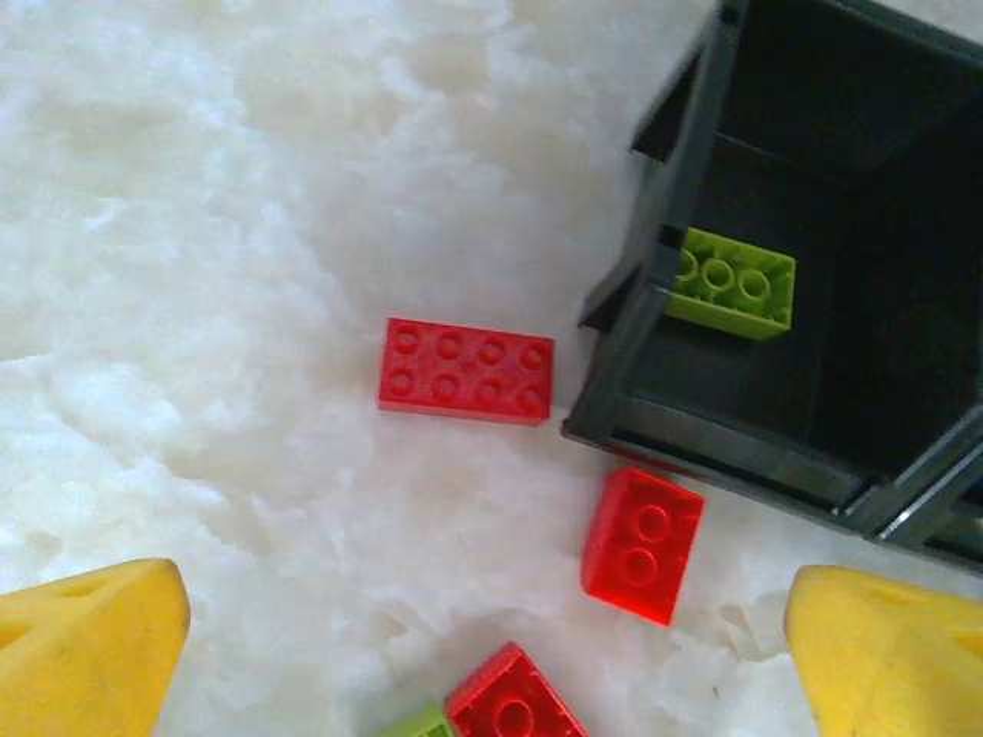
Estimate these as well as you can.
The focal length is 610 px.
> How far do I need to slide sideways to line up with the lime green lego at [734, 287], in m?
right by 0.101 m
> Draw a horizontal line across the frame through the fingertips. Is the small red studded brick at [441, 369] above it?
yes
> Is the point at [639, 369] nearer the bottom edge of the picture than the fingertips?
no
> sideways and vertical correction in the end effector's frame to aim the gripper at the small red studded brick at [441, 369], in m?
left by 0.016 m, down by 0.024 m
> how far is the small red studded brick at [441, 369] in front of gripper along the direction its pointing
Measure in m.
roughly 0.131 m
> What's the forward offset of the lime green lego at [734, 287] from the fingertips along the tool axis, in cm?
roughly 16.6 cm
